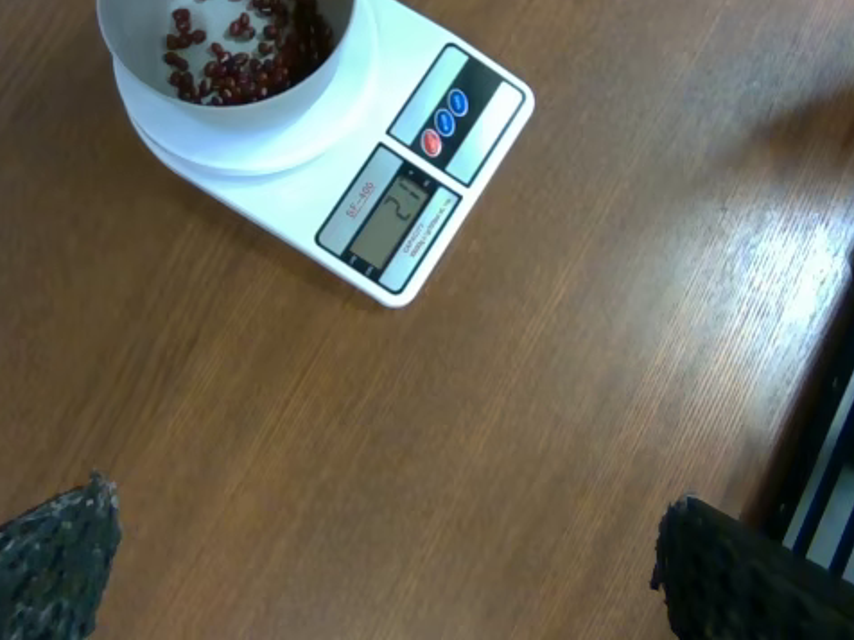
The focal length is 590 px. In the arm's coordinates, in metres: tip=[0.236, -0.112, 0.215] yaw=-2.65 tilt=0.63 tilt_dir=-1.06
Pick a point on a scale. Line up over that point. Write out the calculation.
Scale: pixel (454, 171)
Where the gripper would land: (403, 452)
Gap right in the picture ~ 0.028 m
Gap up in the picture ~ 0.155 m
Picture right, in the arm's axes = (cos(yaw), sin(yaw)) = (cos(-2.65), sin(-2.65)) = (-0.882, -0.472)
Picture up, in the arm's axes = (-sin(yaw), cos(yaw)) = (0.472, -0.882)
Move = gap right * picture right + gap up * picture up = 0.028 * (-0.882, -0.472) + 0.155 * (0.472, -0.882) = (0.048, -0.150) m
Goal = tip + move = (0.236, -0.112) + (0.048, -0.150) = (0.284, -0.262) m
Distance to move = sqrt(0.048**2 + (-0.150)**2) = 0.157 m
Lined up before the move (within 0.02 m)? 0.157 >= 0.02, so no
